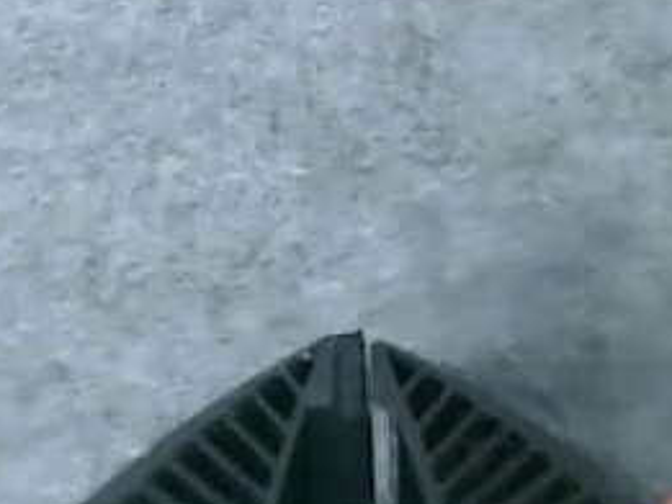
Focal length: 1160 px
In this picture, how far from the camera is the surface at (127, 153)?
23.8 centimetres
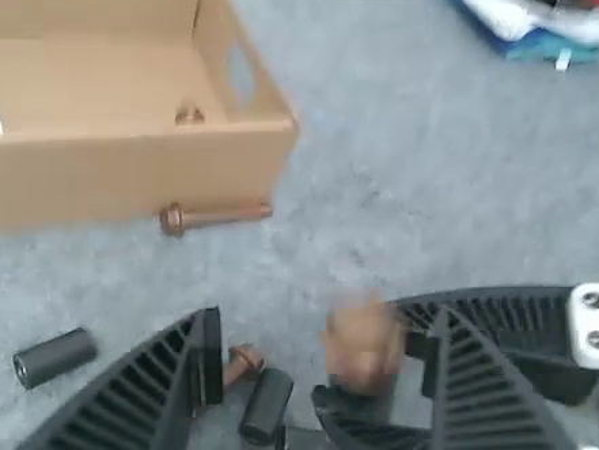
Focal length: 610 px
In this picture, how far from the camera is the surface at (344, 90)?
51.9 centimetres
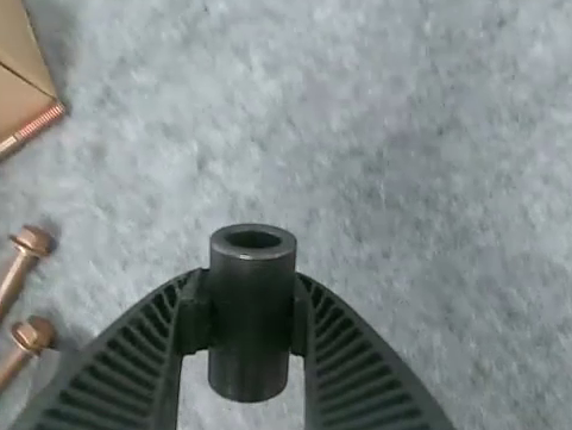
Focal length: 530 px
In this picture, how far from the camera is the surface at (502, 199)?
21.7 centimetres
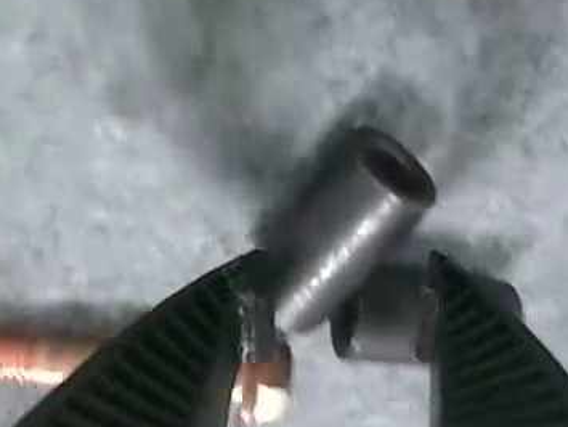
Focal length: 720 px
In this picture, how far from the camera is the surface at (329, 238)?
11.8 centimetres
